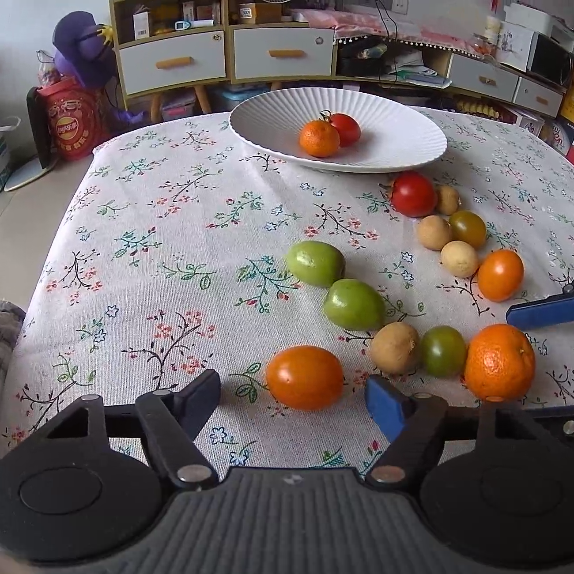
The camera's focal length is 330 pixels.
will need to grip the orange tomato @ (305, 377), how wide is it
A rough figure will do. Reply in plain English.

A gripper closing on the orange tomato @ (305, 377) needs an opening of about 0.04 m.

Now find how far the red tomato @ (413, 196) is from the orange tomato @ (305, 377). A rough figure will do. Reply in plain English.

Taking depth into account, the orange tomato @ (305, 377) and the red tomato @ (413, 196) are 0.17 m apart.

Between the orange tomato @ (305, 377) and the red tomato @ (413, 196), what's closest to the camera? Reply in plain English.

For the orange tomato @ (305, 377) versus the red tomato @ (413, 196), closer to the camera is the orange tomato.

